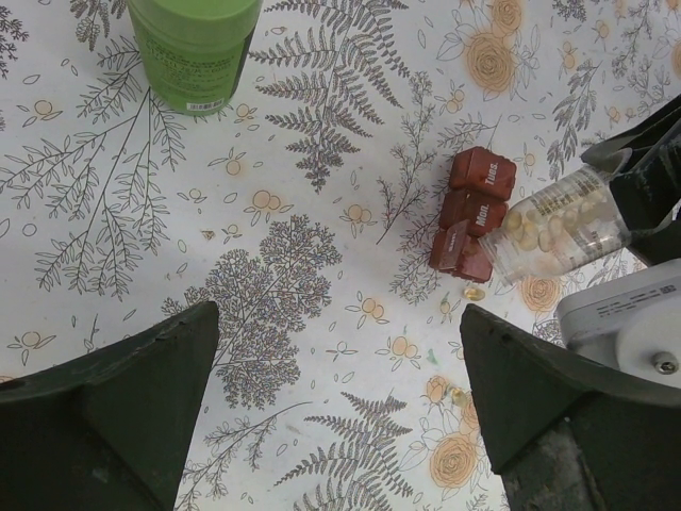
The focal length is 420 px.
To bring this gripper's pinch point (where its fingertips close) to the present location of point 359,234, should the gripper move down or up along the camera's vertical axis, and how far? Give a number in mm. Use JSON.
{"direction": "up", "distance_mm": 35}

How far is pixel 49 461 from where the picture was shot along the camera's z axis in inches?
2.55

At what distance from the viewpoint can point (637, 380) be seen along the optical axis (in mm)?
81

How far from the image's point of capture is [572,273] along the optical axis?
334 mm

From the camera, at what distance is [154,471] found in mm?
100

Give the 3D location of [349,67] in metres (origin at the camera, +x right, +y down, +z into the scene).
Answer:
(0.005, -0.122, 0.263)

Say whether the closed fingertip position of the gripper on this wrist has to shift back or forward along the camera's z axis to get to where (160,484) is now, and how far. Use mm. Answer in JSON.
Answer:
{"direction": "back", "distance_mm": 45}

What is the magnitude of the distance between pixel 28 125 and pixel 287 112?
13.4cm

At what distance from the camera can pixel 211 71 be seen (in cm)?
17.6

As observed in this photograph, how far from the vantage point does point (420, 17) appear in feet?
0.918

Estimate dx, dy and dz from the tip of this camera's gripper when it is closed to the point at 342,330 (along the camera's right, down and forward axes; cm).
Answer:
(0.2, 2.6, 11.8)

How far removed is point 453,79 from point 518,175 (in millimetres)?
86

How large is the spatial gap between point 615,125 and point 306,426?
344 millimetres

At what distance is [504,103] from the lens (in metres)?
0.305

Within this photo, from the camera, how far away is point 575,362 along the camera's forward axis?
0.300 feet

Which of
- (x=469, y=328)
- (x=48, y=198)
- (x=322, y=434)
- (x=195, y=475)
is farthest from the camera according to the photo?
(x=322, y=434)

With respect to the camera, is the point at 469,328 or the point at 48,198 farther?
the point at 48,198

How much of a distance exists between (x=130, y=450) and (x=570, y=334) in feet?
0.382

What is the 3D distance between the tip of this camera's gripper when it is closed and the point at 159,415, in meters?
0.067

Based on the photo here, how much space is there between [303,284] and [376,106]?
0.409 ft

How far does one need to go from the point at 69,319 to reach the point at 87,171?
0.256 ft

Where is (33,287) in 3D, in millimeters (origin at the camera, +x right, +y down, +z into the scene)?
(-157, 15, 209)

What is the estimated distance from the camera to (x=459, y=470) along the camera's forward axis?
0.301 meters

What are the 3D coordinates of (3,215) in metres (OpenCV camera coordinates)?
(-0.168, -0.022, 0.204)

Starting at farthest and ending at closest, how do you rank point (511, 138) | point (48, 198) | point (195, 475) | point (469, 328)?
point (511, 138) → point (195, 475) → point (48, 198) → point (469, 328)

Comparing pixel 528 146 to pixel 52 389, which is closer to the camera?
pixel 52 389
